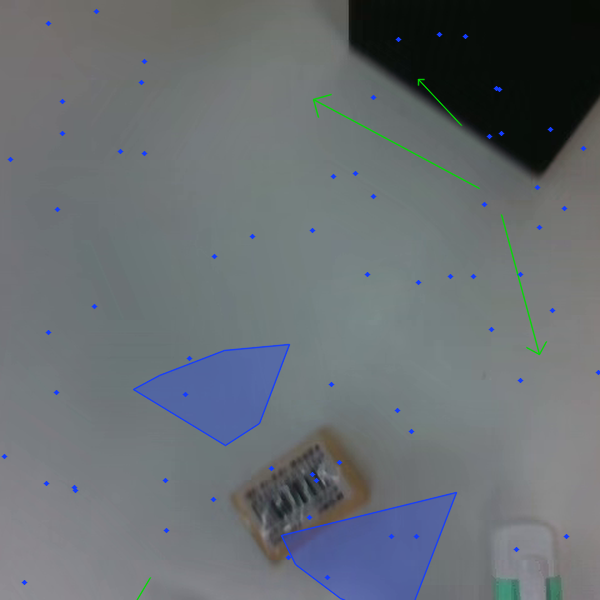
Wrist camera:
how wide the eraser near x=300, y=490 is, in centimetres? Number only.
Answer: 2.2
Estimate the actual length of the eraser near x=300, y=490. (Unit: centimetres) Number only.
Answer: 3.3
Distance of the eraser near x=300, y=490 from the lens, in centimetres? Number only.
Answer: 20.4
